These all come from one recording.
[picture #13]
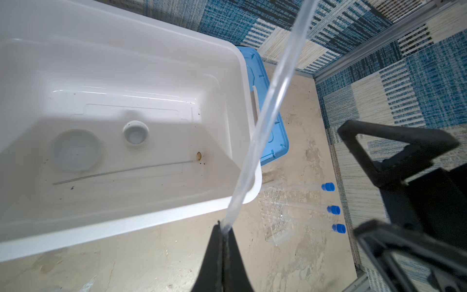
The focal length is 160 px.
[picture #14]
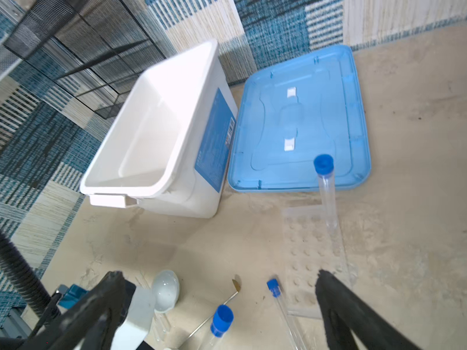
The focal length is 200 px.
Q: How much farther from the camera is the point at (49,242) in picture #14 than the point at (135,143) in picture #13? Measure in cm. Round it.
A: 32 cm
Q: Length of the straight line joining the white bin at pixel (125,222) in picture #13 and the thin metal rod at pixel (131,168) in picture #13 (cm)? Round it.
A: ~18 cm
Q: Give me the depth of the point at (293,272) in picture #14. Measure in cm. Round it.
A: ~30 cm
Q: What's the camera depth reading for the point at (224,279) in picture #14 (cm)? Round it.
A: ~34 cm
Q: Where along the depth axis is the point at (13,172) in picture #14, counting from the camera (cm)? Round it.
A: ~56 cm
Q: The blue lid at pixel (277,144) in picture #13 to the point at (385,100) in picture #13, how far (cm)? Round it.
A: ~40 cm
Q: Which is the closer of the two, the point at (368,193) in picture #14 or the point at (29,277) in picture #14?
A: The point at (29,277) in picture #14
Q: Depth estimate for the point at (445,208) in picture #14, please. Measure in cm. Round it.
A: ~27 cm
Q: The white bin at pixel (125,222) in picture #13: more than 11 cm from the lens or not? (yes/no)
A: Yes
